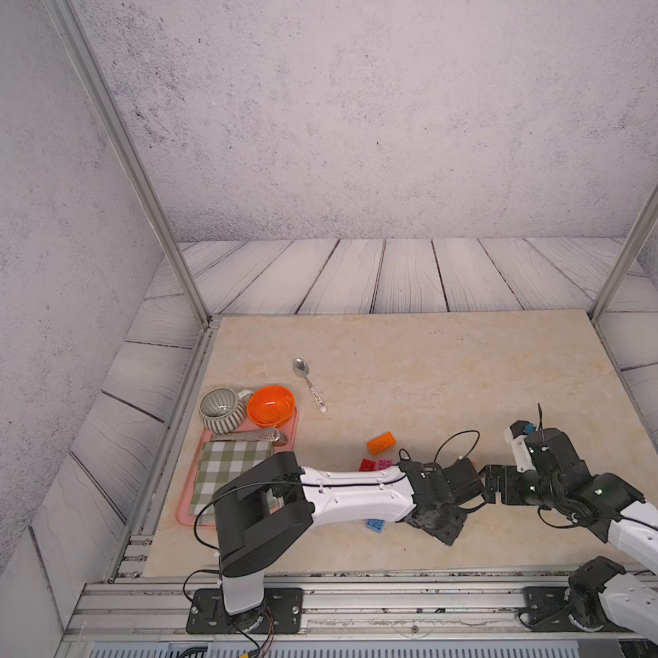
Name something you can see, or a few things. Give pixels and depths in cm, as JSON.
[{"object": "orange plastic bowl", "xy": [270, 406], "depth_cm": 99.9}, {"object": "grey ribbed cup", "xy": [222, 409], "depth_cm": 101.5}]
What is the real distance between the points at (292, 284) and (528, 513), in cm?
83.8
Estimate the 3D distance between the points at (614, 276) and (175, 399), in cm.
124.0
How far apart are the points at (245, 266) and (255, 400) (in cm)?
39.2
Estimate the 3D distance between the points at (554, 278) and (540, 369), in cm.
27.5
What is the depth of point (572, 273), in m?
1.169
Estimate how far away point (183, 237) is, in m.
1.072
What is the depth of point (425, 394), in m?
1.062
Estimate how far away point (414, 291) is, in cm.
121.1
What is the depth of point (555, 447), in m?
0.619
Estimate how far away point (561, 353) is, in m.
1.148
